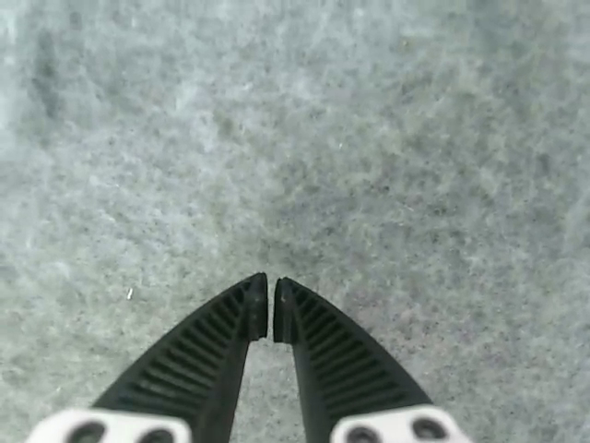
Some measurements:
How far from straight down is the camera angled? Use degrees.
14°
